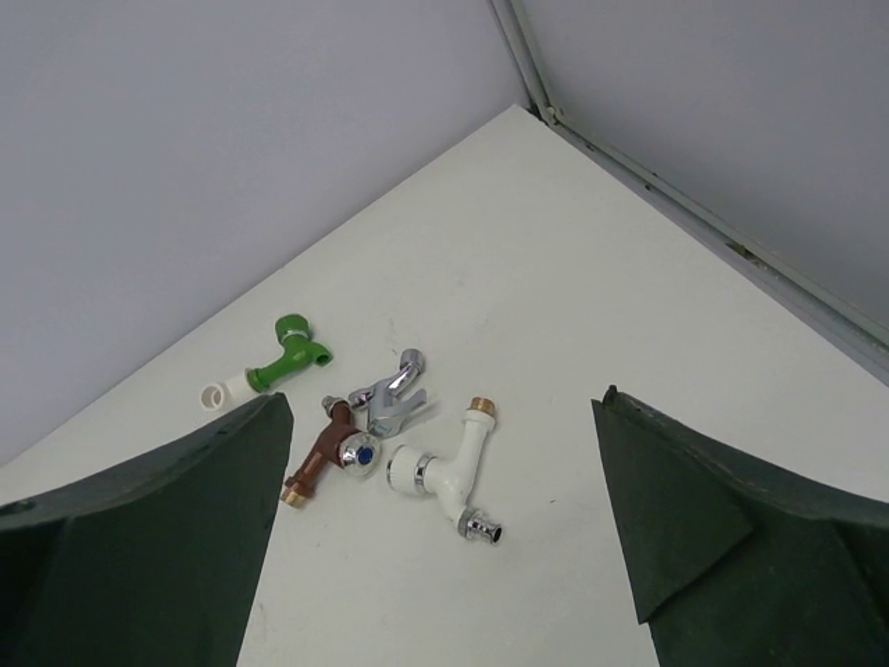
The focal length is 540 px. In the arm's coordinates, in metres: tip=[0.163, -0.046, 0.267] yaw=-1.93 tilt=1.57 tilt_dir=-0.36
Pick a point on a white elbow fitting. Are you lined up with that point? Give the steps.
White elbow fitting: at (414, 473)
Going straight down, the gripper lands at: (638, 611)
Offset right in the picture ≈ -0.140 m
Offset up in the picture ≈ 0.109 m
Picture right, in the arm's axes = (cos(yaw), sin(yaw)) = (cos(-1.93), sin(-1.93)) = (-0.352, -0.936)
Picture up, in the arm's axes = (-sin(yaw), cos(yaw)) = (0.936, -0.352)
Move = offset right × picture right + offset up × picture up = -0.140 × (-0.352, -0.936) + 0.109 × (0.936, -0.352) = (0.151, 0.093) m
New position = tip + move = (0.163, -0.046) + (0.151, 0.093) = (0.314, 0.047) m
Distance to move = √(0.151² + 0.093²) = 0.177 m
Lined up (within 0.02 m)? 0.177 ≥ 0.02, so no
